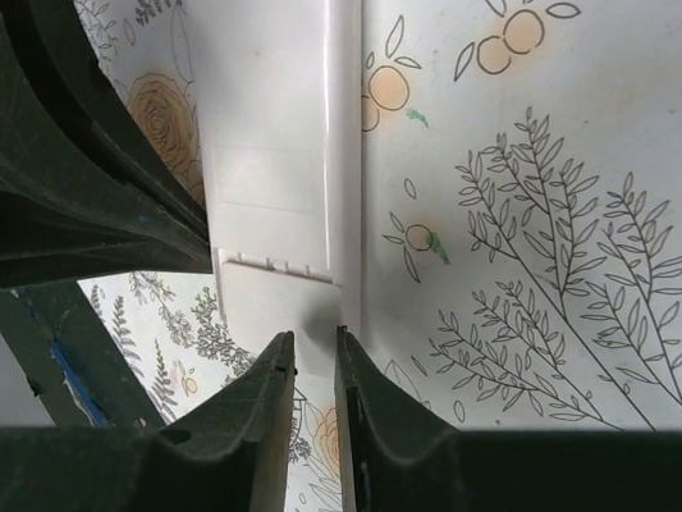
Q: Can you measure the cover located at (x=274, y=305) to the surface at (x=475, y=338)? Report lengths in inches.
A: 2.5 inches
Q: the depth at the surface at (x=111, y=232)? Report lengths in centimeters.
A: 14.9 centimeters
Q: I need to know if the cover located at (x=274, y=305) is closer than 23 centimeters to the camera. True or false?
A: true
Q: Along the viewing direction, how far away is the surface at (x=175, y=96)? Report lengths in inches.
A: 7.3 inches
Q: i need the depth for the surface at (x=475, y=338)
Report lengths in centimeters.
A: 14.9 centimeters
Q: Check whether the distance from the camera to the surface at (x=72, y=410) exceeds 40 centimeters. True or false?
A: false
